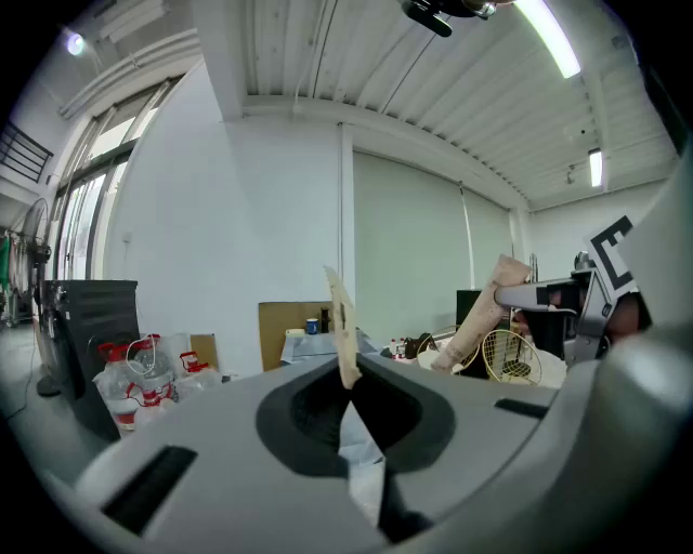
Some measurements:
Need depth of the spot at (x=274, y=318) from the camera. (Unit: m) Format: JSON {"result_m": 1.059}
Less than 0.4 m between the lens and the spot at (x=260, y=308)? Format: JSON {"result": false}
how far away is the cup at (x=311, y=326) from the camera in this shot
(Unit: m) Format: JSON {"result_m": 0.993}
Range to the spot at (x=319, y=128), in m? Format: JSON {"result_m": 1.223}
